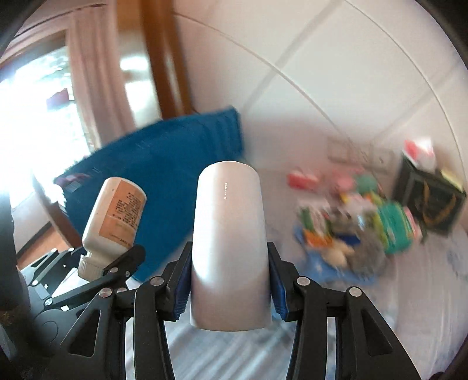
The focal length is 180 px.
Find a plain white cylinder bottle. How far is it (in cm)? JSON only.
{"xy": [230, 296], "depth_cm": 7.9}
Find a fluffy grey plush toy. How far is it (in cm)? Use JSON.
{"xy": [368, 260], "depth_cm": 27.3}
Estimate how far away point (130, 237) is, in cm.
13.8
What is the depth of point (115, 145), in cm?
56.8
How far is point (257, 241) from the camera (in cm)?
9.5
